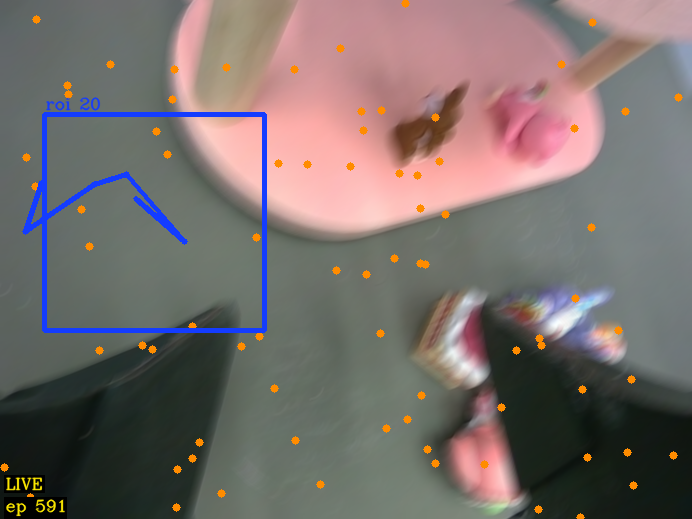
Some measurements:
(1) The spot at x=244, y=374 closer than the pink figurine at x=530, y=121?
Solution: yes
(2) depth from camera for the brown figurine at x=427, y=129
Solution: approximately 24.9 cm
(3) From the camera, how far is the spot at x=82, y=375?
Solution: approximately 8.6 cm
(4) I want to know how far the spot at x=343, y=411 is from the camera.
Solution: approximately 23.6 cm
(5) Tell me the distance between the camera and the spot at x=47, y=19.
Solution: approximately 21.9 cm
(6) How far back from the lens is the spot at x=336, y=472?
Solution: approximately 22.5 cm
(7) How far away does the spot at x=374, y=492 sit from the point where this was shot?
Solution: approximately 23.1 cm
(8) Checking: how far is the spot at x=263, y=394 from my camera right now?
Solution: approximately 21.8 cm
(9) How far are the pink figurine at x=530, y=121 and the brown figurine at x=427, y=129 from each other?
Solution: approximately 10.9 cm
